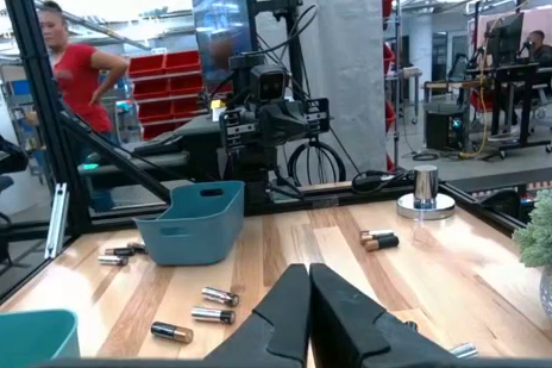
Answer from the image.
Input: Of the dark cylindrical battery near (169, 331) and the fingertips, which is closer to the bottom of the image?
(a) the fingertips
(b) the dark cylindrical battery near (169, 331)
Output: b
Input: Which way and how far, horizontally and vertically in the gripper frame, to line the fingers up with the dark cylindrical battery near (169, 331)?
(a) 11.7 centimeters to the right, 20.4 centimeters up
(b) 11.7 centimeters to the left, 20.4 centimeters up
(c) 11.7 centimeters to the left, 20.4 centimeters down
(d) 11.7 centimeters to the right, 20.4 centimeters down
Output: c
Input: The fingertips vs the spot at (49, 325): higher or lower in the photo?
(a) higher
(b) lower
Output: a
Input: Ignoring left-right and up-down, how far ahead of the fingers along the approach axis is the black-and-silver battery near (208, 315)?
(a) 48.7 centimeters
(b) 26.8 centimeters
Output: b
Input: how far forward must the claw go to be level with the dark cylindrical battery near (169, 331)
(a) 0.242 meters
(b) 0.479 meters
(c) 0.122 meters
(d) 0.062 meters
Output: a
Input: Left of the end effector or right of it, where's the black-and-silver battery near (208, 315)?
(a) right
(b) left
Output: b
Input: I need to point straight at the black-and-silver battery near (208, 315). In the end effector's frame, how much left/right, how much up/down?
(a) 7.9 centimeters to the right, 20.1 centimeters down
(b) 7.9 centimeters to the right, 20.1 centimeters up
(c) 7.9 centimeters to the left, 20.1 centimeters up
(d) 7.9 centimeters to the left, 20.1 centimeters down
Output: d
